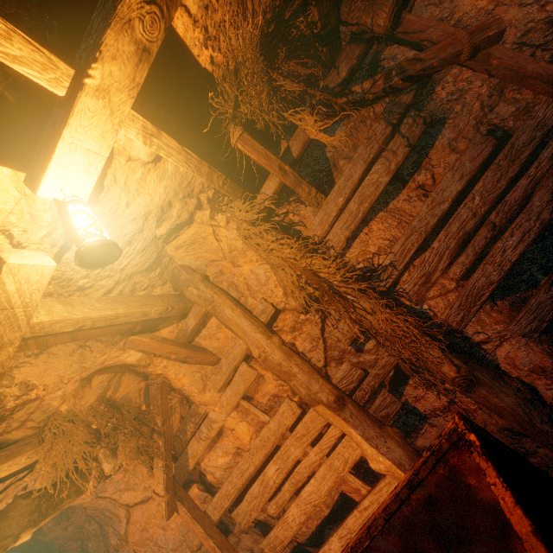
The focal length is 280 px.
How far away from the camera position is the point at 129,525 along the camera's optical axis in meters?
4.48

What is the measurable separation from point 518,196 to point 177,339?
426 centimetres

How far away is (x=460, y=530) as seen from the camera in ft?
4.53

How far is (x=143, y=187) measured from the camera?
2.62m

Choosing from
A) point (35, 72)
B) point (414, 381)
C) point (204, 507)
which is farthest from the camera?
point (204, 507)

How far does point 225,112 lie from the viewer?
2854 mm

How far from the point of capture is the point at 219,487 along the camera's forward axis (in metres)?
4.05

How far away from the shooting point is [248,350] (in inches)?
145

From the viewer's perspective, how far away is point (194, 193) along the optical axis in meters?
3.34

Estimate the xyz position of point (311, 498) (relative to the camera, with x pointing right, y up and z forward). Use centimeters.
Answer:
(42, -266, 332)

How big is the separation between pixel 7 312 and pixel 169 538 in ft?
15.2

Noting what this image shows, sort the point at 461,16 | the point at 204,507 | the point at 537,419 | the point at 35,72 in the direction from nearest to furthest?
the point at 35,72
the point at 537,419
the point at 461,16
the point at 204,507

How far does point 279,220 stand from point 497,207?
93.7 inches

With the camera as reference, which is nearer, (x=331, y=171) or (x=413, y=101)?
(x=413, y=101)

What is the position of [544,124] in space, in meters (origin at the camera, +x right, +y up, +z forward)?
(2.60, 1.47, 2.68)

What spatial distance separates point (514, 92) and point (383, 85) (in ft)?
4.81

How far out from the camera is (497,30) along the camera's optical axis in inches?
97.3

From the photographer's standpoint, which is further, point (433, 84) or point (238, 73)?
point (433, 84)

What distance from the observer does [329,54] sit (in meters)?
3.14

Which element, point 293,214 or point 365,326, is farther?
point 293,214

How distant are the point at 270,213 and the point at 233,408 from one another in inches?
104

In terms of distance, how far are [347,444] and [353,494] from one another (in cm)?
61

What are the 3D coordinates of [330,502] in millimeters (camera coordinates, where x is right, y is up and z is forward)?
(731, -3056, 3740)
